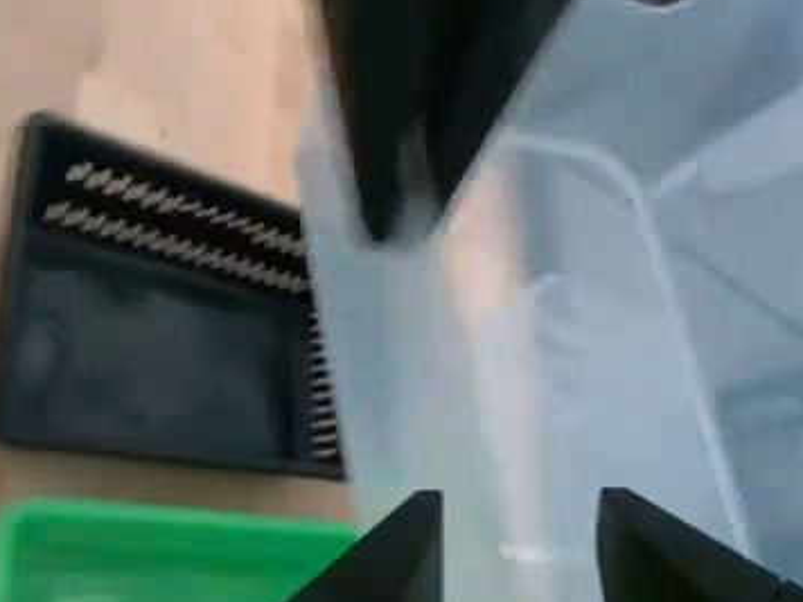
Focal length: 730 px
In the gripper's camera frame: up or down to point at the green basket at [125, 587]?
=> down
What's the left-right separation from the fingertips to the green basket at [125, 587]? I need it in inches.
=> left by 5.1 inches
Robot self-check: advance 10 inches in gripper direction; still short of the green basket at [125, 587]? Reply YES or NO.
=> NO
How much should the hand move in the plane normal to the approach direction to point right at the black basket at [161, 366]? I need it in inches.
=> left by 5.1 inches and down by 1.6 inches
